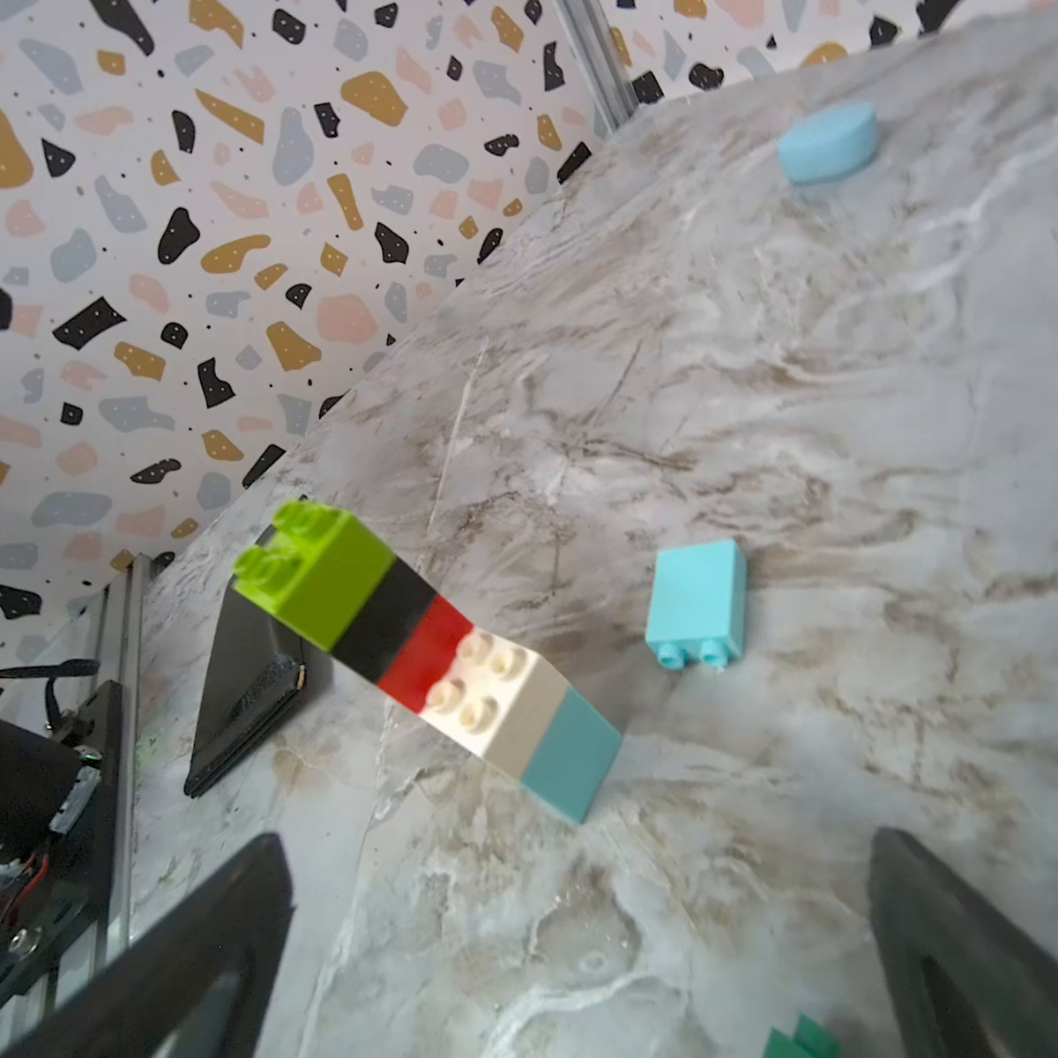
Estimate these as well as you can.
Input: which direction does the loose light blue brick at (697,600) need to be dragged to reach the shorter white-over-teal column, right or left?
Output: Left
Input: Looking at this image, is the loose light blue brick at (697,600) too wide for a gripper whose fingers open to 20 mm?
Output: Yes
